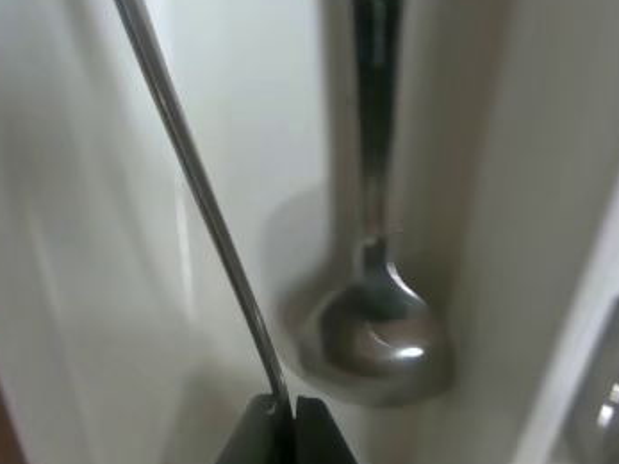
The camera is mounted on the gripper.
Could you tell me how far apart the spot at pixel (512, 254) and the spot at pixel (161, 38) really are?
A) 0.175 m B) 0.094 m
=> B
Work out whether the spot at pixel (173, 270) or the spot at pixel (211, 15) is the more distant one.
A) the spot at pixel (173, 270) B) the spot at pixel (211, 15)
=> A
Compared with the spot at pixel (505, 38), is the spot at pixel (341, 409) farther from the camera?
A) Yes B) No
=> A
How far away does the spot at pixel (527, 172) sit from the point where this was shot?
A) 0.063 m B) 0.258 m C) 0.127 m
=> C
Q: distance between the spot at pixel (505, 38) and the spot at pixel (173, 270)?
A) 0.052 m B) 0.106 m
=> B
